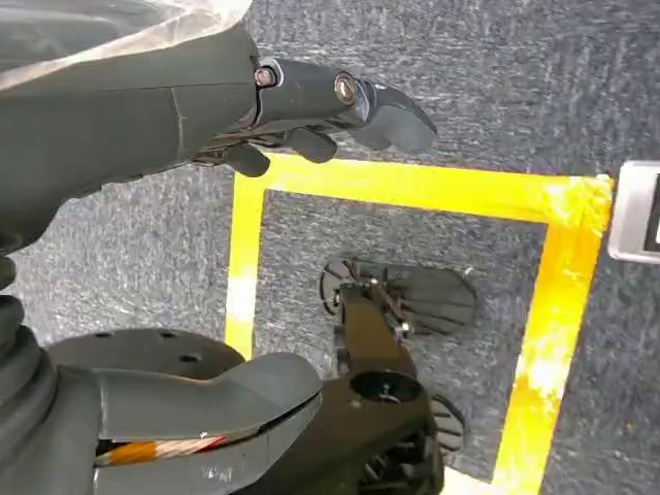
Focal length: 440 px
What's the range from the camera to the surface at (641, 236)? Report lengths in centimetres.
approx. 52.7 cm
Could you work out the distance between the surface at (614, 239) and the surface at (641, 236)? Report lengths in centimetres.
approx. 2.8 cm
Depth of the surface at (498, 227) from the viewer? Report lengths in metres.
approx. 0.592 m
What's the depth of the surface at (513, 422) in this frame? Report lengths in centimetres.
approx. 61.4 cm
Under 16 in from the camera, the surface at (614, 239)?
no
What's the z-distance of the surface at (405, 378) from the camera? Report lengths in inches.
approx. 12.2 in
